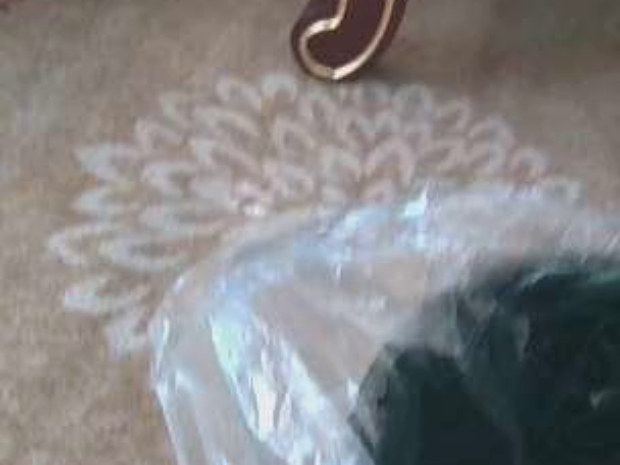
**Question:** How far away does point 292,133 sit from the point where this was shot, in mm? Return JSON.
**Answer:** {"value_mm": 747}

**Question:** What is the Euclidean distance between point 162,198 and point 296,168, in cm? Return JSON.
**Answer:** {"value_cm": 11.9}

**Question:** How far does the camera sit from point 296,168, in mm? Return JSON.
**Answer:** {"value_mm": 713}

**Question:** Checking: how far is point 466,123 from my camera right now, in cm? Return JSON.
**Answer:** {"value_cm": 79.8}

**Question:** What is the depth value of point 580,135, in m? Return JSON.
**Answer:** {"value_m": 0.815}

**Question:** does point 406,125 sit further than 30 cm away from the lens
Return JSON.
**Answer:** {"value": true}

